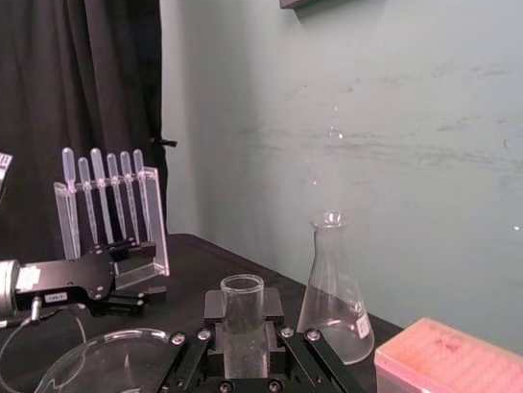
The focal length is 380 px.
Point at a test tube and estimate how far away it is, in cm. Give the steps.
Position in the image: (244, 316)
Endpoints: (223, 327), (265, 325)
Size in pixels = sqrt((265 - 223)**2 + (327 - 325)**2) = 42 px
True size ~ 1.7 cm
Distance from the camera = focal length * true size / size in pixels = 380 * 1.7 / 42 = 15.4 cm
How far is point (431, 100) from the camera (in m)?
0.630
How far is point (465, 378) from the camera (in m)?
0.292
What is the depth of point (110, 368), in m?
0.280
